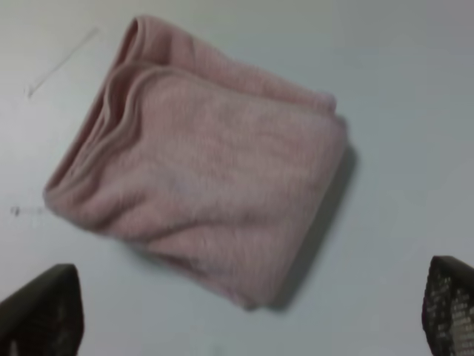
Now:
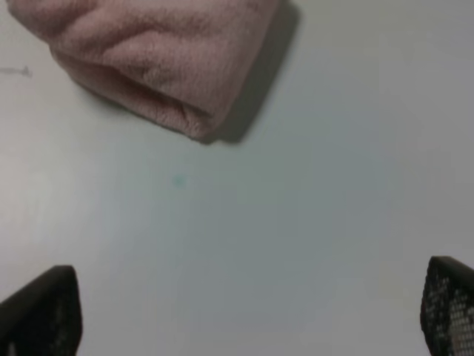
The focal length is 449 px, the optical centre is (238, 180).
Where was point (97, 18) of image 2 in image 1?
[145, 214]
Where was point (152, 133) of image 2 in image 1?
[193, 296]
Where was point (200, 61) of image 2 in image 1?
[254, 257]
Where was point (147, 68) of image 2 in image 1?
[196, 261]
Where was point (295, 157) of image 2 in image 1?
[342, 329]
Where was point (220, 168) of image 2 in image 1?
[263, 340]
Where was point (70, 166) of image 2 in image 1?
[108, 333]
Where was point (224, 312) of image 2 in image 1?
out of view
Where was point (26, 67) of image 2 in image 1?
hidden
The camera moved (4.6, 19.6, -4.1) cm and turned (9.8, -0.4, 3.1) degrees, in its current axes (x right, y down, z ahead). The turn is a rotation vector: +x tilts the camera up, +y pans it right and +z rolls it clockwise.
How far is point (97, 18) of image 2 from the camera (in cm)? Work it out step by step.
Match in image 1: (145, 214)
Lens distortion: small
With the camera's turn undone = (145, 214) rotated by (-9.8, 0.4, -3.1) degrees = (150, 298)
Disparity in y = 298 - 18 = 280 px
Pixels from centre = 298 - 180 = 118 px
Depth = (focal length · move down - pixels from centre · move ahead) / disparity = (449 · 19.6 - 118 · (-4.1)) / 280 = (8800.4 - (-483.8)) / 280 = 9284.2 / 280 = 33.2 cm
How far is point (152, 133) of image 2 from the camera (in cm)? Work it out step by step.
Match in image 1: (193, 296)
Lens distortion: small
With the camera's turn undone = (193, 296) rotated by (-9.8, 0.4, -3.1) degrees = (202, 385)
Disparity in y = 385 - 133 = 252 px
Pixels from centre = 385 - 180 = 205 px
Depth = (focal length · move down - pixels from centre · move ahead) / disparity = (449 · 19.6 - 205 · (-4.1)) / 252 = (8800.4 - (-840.5)) / 252 = 9640.9 / 252 = 38.3 cm
